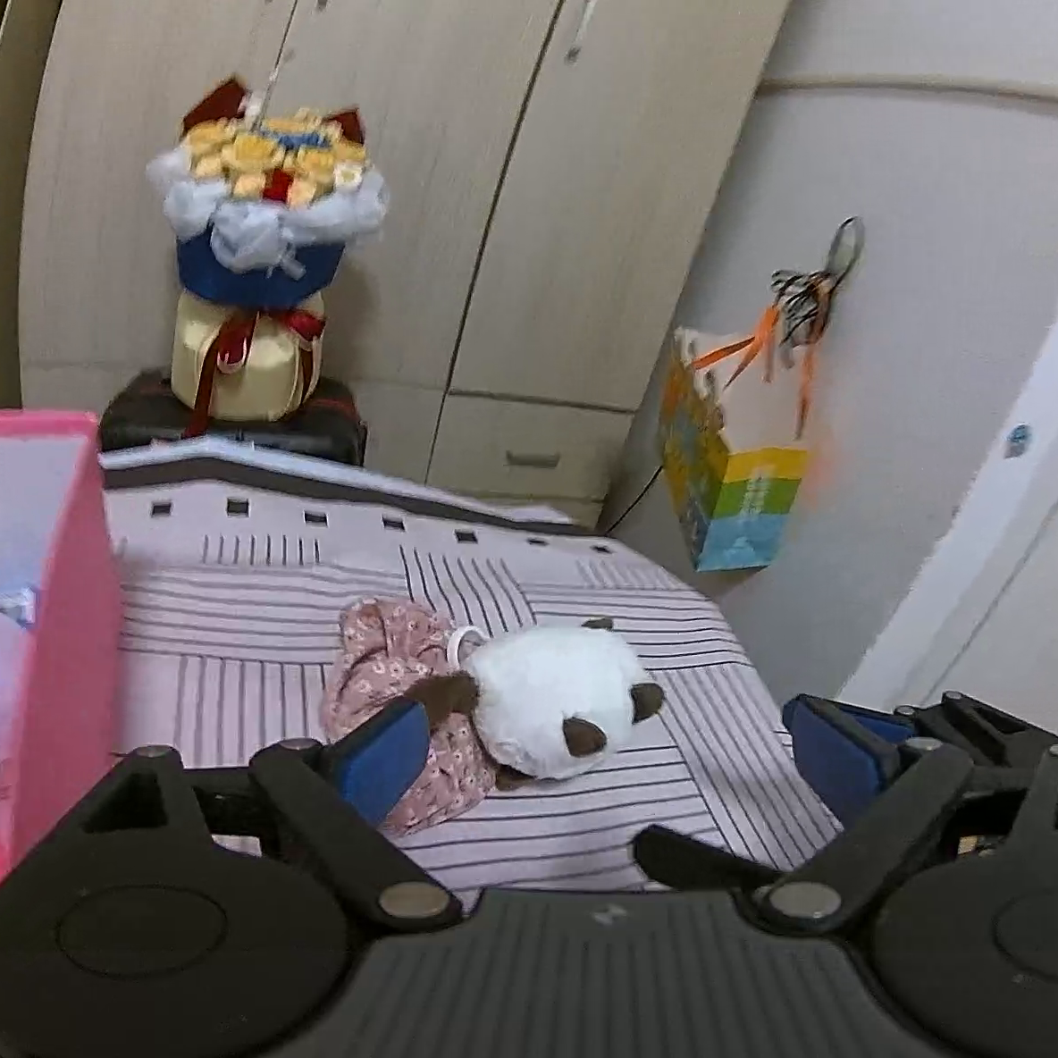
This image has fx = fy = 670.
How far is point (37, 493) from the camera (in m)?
0.212
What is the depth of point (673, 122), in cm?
85.6
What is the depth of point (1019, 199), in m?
0.492
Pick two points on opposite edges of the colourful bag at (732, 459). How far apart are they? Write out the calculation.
Physical size ≈ 28.1 cm
Endpoints: (729, 568), (736, 338)
Apparent size = √((736 − 729)² + (568 − 338)²) = 230 px
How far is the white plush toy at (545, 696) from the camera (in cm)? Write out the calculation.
Physical size ≈ 6.7 cm
Endpoints: (492, 640), (602, 757)
Apparent size = √((602 − 492)² + (757 − 640)²) = 161 px
Depth = focal length × physical size ÷ apparent size = 670 × 6.7 ÷ 161 = 27.9 cm
